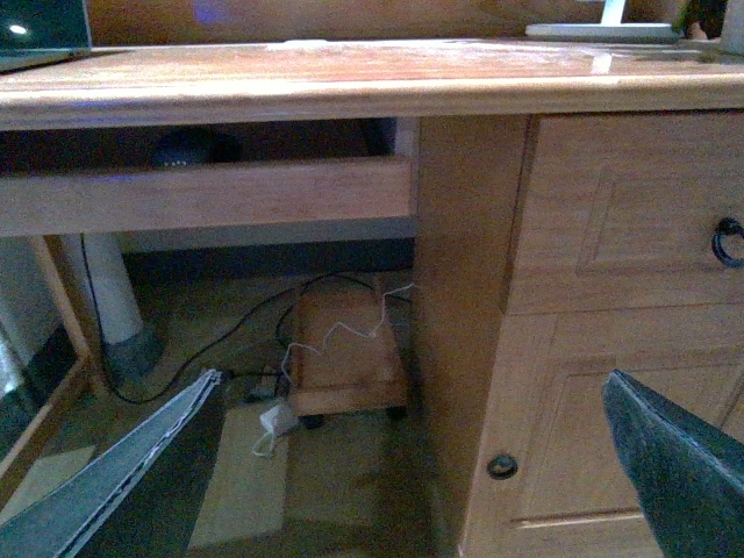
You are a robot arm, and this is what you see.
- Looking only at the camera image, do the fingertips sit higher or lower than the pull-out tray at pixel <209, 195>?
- lower
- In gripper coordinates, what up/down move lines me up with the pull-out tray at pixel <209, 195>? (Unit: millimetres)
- 52 millimetres down
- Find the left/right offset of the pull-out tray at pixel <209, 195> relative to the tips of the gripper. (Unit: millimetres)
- 137 millimetres to the left
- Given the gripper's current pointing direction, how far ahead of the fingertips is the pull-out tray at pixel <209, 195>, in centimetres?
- approximately 27.3 centimetres
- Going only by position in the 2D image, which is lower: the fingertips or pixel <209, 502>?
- pixel <209, 502>
